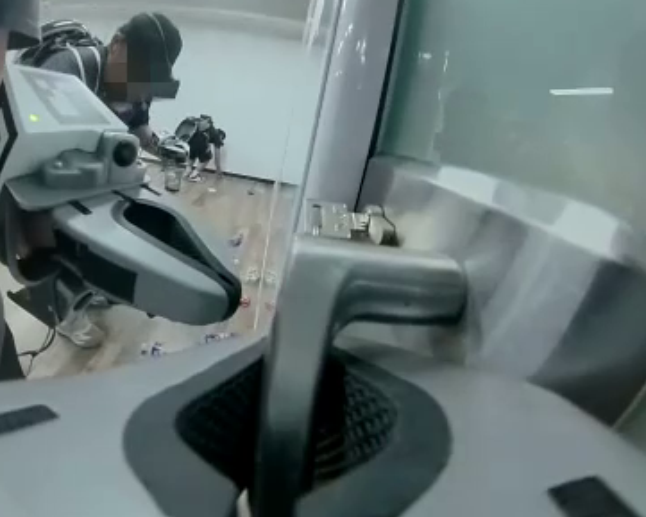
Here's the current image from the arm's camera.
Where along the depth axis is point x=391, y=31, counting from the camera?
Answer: Roughly 14.5 cm.
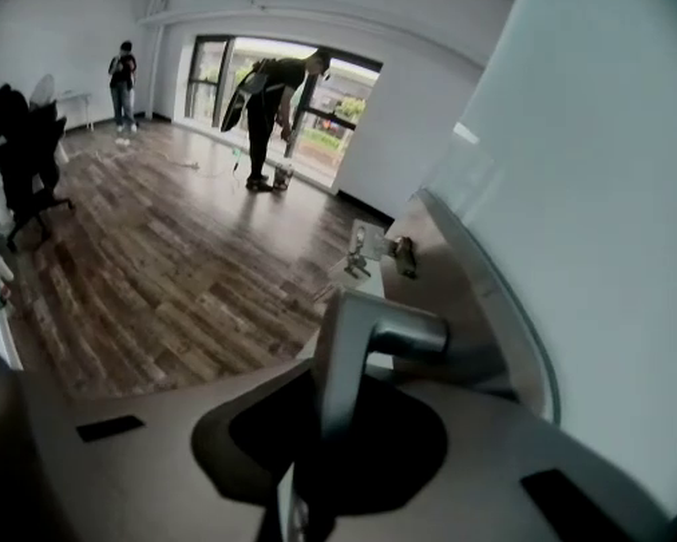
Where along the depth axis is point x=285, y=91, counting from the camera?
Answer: Roughly 129.0 cm.
